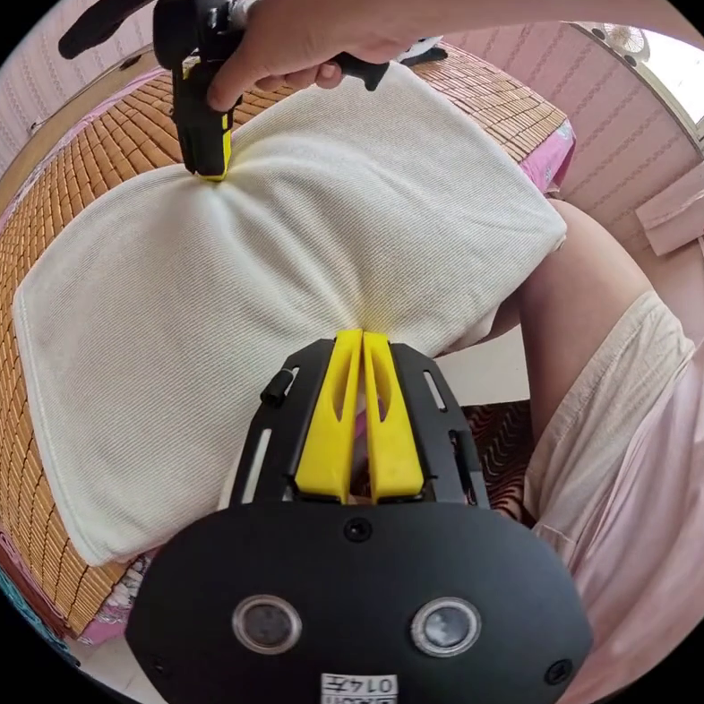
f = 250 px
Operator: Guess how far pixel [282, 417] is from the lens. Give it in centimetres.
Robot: 7.9 cm
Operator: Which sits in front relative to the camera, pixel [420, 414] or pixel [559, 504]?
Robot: pixel [420, 414]
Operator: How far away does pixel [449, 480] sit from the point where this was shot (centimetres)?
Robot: 6.2 cm
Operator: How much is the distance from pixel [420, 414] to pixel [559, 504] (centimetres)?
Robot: 19.0 cm
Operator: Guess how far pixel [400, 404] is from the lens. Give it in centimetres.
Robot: 8.5 cm
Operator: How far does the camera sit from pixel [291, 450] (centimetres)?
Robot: 7.1 cm
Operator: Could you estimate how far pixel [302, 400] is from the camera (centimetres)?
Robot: 8.5 cm
